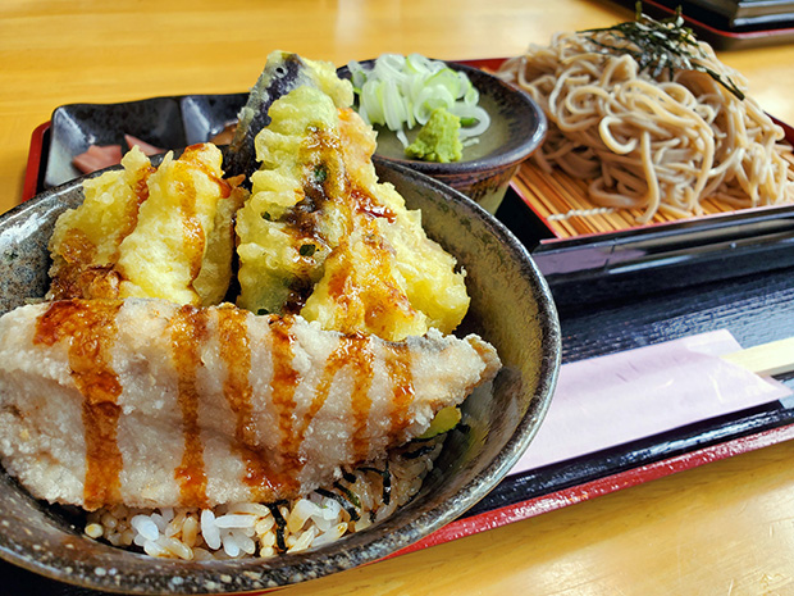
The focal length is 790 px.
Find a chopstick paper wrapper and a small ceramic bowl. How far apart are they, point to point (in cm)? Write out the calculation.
Chopstick paper wrapper: pixel (644, 395), depth: about 27.5 cm
Small ceramic bowl: pixel (491, 145), depth: about 35.5 cm
Difference in the image plane: about 11.1 cm
Depth difference = 35.5 - 27.5 = 8.0 cm
Distance = sqrt(difference in the image plane^2 + depth difference^2) = sqrt(11.1^2 + 8.0^2) = 13.7 cm
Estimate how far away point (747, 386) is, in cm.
28.0
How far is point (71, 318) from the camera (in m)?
0.173
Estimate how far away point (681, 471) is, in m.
0.258
